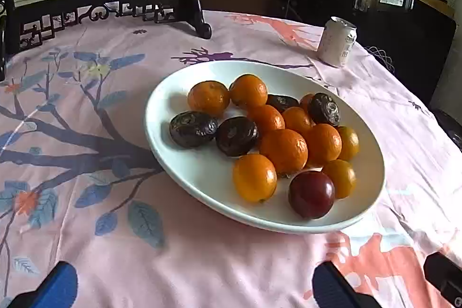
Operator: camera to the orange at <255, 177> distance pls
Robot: Roughly 225 mm.
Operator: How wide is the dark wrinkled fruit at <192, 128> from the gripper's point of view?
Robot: 44 mm wide.
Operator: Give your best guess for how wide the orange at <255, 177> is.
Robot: That'd be about 35 mm.
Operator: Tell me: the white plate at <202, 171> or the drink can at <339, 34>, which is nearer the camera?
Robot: I'd say the white plate.
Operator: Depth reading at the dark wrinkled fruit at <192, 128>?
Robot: Roughly 266 mm.
